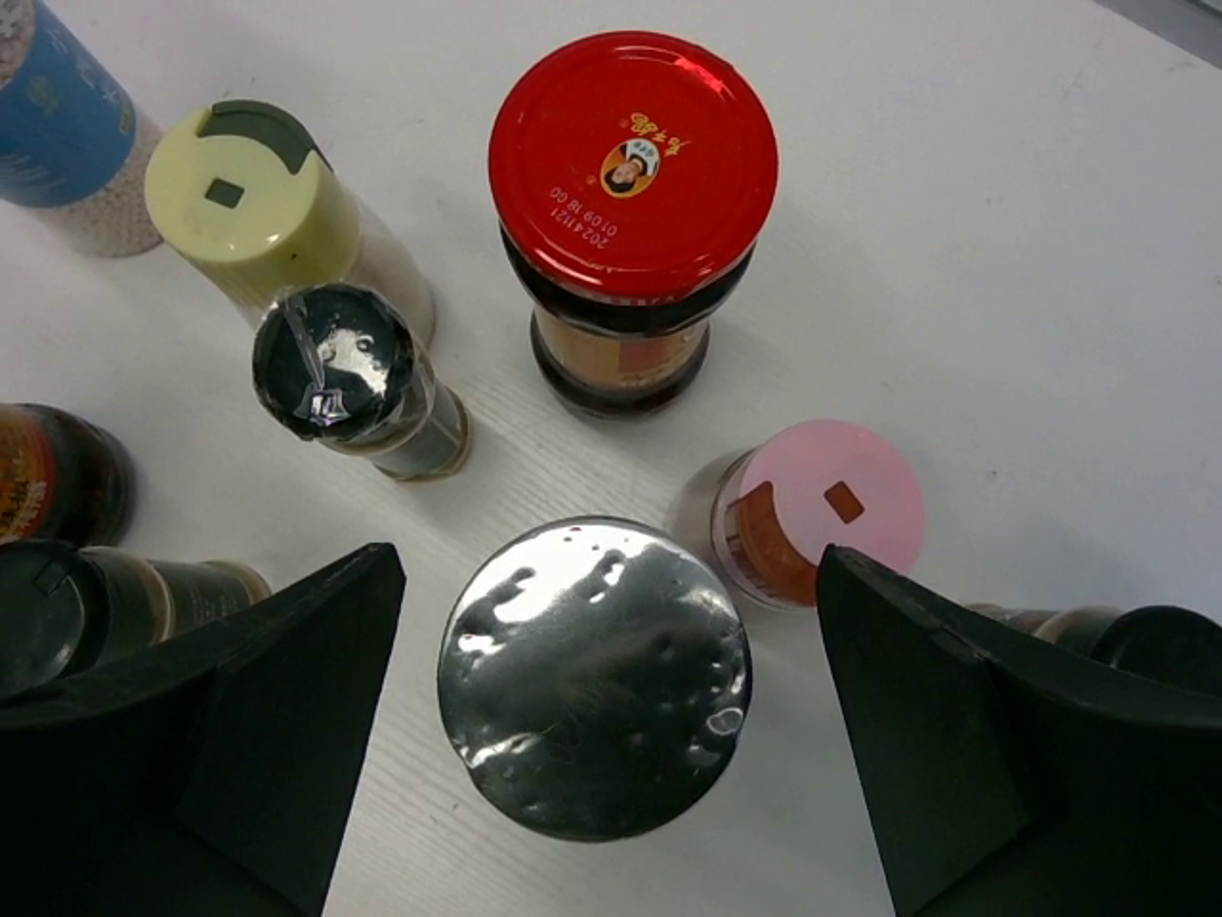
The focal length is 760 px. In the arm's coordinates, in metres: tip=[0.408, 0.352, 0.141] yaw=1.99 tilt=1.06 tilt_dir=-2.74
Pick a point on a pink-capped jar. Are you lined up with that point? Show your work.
Pink-capped jar: pixel (825, 501)
Going straight down, the gripper lands at: (604, 560)
Gap right in the image ≈ 0.054 m
Gap up in the image ≈ 0.016 m
Image right, in the arm's axes = (cos(yaw), sin(yaw)) = (cos(1.99), sin(1.99)) = (-0.407, 0.913)
Image up, in the arm's axes = (-sin(yaw), cos(yaw)) = (-0.913, -0.407)
Move = gap right × image right + gap up × image up = 0.054 × (-0.407, 0.913) + 0.016 × (-0.913, -0.407) = (-0.037, 0.043) m
Goal = tip + move = (0.408, 0.352) + (-0.037, 0.043) = (0.371, 0.395) m
Length of the move = √((-0.037)² + 0.043²) = 0.057 m
Lined up (within 0.02 m)? 0.057 ≥ 0.02, so no
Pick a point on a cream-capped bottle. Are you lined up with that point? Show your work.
Cream-capped bottle: pixel (251, 186)
Going straight down, the gripper lands at: (604, 560)
Gap right in the image ≈ -0.092 m
Gap up in the image ≈ 0.099 m
Image right, in the arm's axes = (cos(yaw), sin(yaw)) = (cos(1.99), sin(1.99)) = (-0.407, 0.913)
Image up, in the arm's axes = (-sin(yaw), cos(yaw)) = (-0.913, -0.407)
Move = gap right × image right + gap up × image up = -0.092 × (-0.407, 0.913) + 0.099 × (-0.913, -0.407) = (-0.053, -0.124) m
Goal = tip + move = (0.408, 0.352) + (-0.053, -0.124) = (0.355, 0.228) m
Length of the move = √((-0.053)² + (-0.124)²) = 0.135 m
Lined up (within 0.02 m)? 0.135 ≥ 0.02, so no
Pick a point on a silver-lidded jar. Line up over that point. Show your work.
Silver-lidded jar: pixel (594, 677)
Going straight down, the gripper lands at: (604, 560)
Gap right in the image ≈ -0.002 m
Gap up in the image ≈ -0.021 m
Image right, in the arm's axes = (cos(yaw), sin(yaw)) = (cos(1.99), sin(1.99)) = (-0.407, 0.913)
Image up, in the arm's axes = (-sin(yaw), cos(yaw)) = (-0.913, -0.407)
Move = gap right × image right + gap up × image up = -0.002 × (-0.407, 0.913) + (-0.021) × (-0.913, -0.407) = (0.020, 0.007) m
Goal = tip + move = (0.408, 0.352) + (0.020, 0.007) = (0.428, 0.359) m
Length of the move = √(0.020² + 0.007²) = 0.021 m
Lined up to begin with (within 0.02 m)? 0.021 ≥ 0.02, so no
